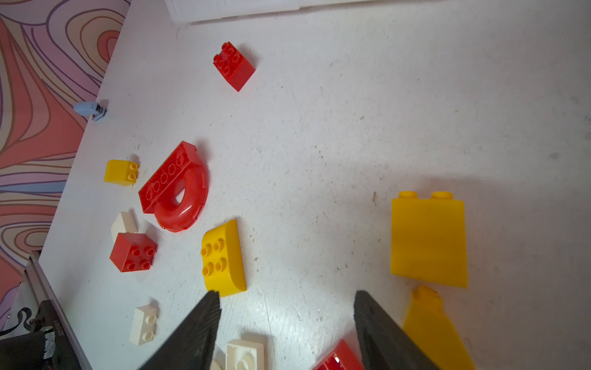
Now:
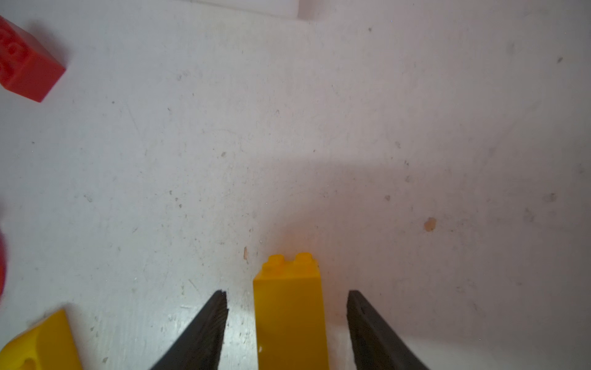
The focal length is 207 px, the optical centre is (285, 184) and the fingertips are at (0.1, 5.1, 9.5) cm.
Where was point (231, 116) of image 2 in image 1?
[372, 88]
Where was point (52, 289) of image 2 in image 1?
[231, 206]
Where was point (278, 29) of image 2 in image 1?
[425, 12]
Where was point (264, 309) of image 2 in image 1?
[401, 220]
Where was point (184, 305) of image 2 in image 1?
[317, 230]
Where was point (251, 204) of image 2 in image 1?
[383, 157]
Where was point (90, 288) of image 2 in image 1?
[253, 209]
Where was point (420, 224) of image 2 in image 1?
out of view
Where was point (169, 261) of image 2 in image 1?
[309, 197]
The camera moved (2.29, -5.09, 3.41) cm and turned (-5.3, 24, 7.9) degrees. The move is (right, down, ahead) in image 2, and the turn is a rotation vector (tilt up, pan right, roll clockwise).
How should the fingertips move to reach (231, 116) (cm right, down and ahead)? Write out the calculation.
In image 1: (372, 88)
Lens distortion: small
With the camera's turn undone = (372, 88) rotated by (5.3, -24, -7.9) degrees = (268, 66)
Parallax in y = 66 - 116 = -50 px
Pixels from centre = 66 - 184 = -118 px
Depth = (focal length * move down - pixels from centre * move ahead) / parallax = (207 * (-5.09) - (-118) * 3.41) / (-50) = (-1053.63 - (-402.38)) / (-50) = -651.25 / (-50) = 13.0 cm
Right of the camera: about -3.4 cm
Down from the camera: about -4.0 cm
From the fingertips = (right, down, depth) - fingertips = (-3.4, -4.0, 13.0) - (0.1, 5.1, 9.5) = (-3.5, -9.1, 3.5) cm
Between the fingers? no
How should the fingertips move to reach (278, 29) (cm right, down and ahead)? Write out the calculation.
In image 1: (425, 12)
Lens distortion: small, but non-square pixels can throw off triangulation
Depth: about 14.1 cm
Right of the camera: about -0.4 cm
Down from the camera: about -9.9 cm
From the fingertips = (right, down, depth) - fingertips = (-0.4, -9.9, 14.1) - (0.1, 5.1, 9.5) = (-0.5, -15.0, 4.6) cm
Between the fingers? no
